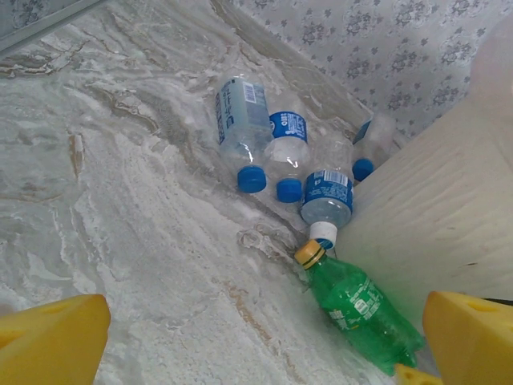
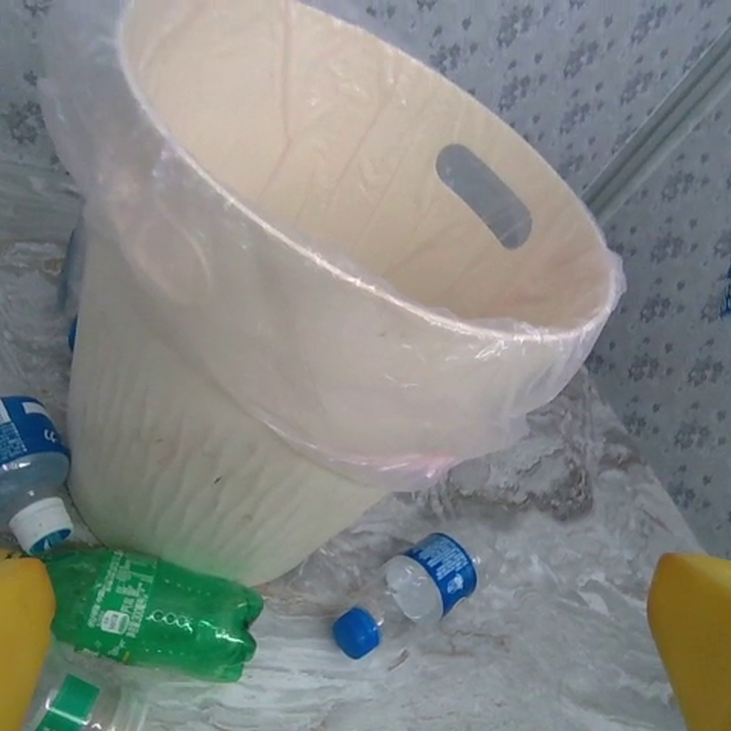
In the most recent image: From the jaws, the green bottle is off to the left as seen in the photo.
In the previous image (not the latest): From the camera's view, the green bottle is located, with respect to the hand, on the right.
